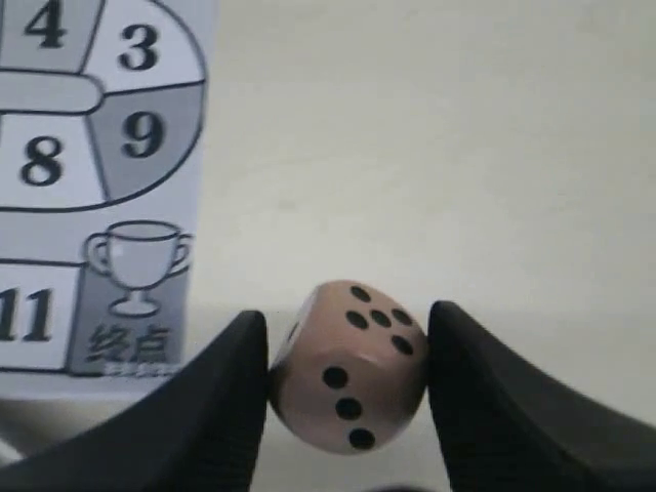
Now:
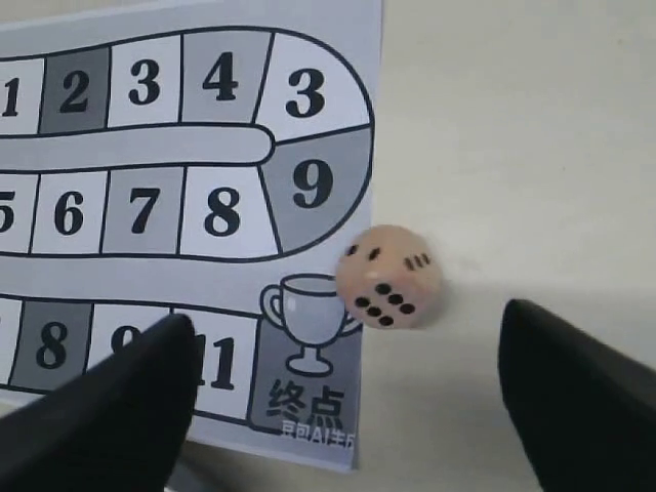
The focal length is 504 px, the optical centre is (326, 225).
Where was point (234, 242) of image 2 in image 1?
[54, 192]
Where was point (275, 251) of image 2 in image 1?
[100, 200]
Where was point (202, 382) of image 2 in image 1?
[11, 338]
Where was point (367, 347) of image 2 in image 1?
[193, 285]
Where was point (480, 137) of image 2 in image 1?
[299, 102]
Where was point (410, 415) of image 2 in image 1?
hidden
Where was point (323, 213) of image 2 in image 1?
[153, 163]
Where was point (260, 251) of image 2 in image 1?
[84, 200]
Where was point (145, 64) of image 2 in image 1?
out of view
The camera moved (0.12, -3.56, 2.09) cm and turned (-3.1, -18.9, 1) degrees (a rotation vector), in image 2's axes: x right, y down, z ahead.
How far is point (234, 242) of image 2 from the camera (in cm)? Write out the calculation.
Same point in image 1: (54, 192)
Lens distortion: small
Without the rotation = (54, 192) rotated by (3.1, 18.9, -1) degrees = (241, 172)
Disparity in y = 172 - 242 = -70 px
Pixels from centre = 172 - 225 = -53 px
Depth = (focal length * move down - pixels from centre * move ahead) / disparity = (504 * (-3.56) - (-53) * 2.09) / (-70) = (-1794.24 - (-110.77)) / (-70) = -1683.47 / (-70) = 24.0 cm
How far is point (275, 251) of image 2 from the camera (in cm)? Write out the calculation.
Same point in image 1: (100, 200)
Lens distortion: small
Without the rotation = (100, 200) rotated by (3.1, 18.9, -1) degrees = (279, 178)
Disparity in y = 178 - 251 = -73 px
Pixels from centre = 178 - 225 = -47 px
Depth = (focal length * move down - pixels from centre * move ahead) / disparity = (504 * (-3.56) - (-47) * 2.09) / (-73) = (-1794.24 - (-98.23)) / (-73) = -1696.01 / (-73) = 23.2 cm
